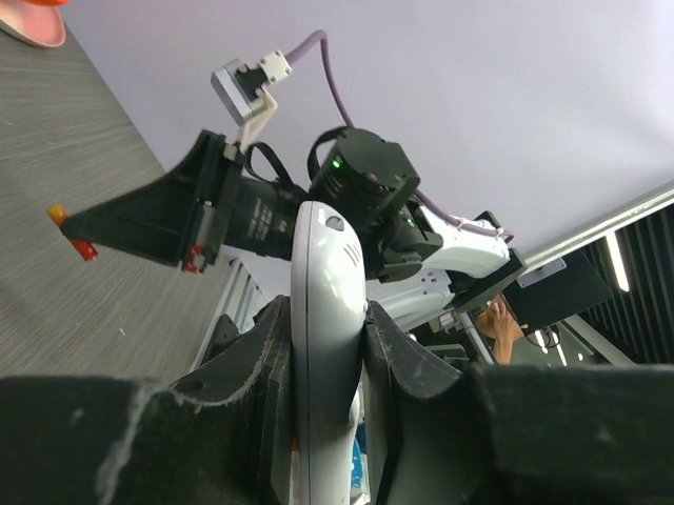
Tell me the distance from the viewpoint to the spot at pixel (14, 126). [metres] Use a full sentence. In camera coordinates, the spot at pixel (14, 126) has a depth of 0.405 m.
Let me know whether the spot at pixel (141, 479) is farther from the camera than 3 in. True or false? False
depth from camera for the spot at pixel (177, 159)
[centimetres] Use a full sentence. From the lens, the spot at pixel (177, 159) is about 73.0 cm away.
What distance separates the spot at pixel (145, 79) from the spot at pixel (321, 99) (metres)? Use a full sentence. The straight-line distance between the spot at pixel (145, 79) and the spot at pixel (321, 99) is 0.291 m.
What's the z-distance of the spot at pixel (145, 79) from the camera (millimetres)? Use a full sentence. From the viewpoint of this photo, the spot at pixel (145, 79) is 672 mm away.
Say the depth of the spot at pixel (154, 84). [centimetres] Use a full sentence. Measured from the camera, the spot at pixel (154, 84) is 67.7 cm away.
